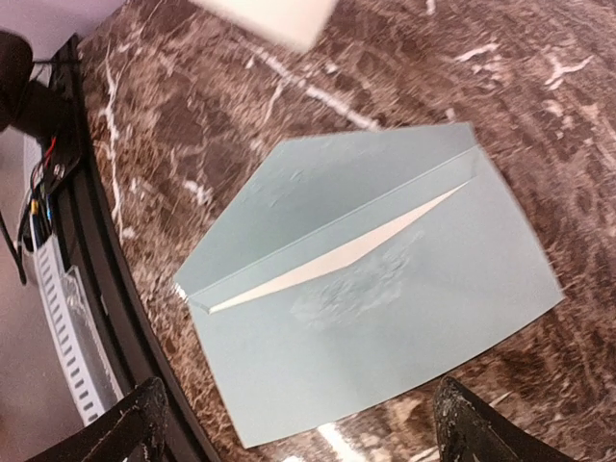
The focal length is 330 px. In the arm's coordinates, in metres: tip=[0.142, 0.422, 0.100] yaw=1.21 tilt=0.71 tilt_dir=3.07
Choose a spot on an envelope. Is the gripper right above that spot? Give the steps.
Envelope: at (385, 327)
Going straight down, the gripper lands at: (339, 357)
Error right in the image ≈ 0.027 m
Error up in the image ≈ 0.017 m
Image right, in the arm's axes = (cos(yaw), sin(yaw)) = (cos(1.21), sin(1.21)) = (0.353, 0.936)
Image up, in the arm's axes = (-sin(yaw), cos(yaw)) = (-0.936, 0.353)
Move = error right × image right + error up × image up = 0.027 × (0.353, 0.936) + 0.017 × (-0.936, 0.353) = (-0.006, 0.031) m
Goal = tip + move = (0.142, 0.422) + (-0.006, 0.031) = (0.136, 0.453) m
Length of the move = √((-0.006)² + 0.031²) = 0.032 m
Lined up (within 0.02 m)? 0.032 ≥ 0.02, so no
